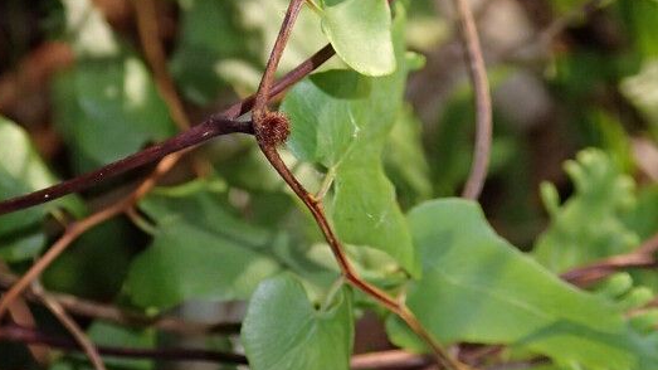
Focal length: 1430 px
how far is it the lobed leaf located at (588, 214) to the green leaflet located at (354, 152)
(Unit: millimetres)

Around 51 mm.

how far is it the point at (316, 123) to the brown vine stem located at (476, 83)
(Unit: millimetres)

Around 40 mm.

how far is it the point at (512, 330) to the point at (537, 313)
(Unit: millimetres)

Around 3 mm.

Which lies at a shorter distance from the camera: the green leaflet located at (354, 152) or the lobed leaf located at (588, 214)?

The green leaflet.

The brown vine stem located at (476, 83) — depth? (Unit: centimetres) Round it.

Around 18 cm.

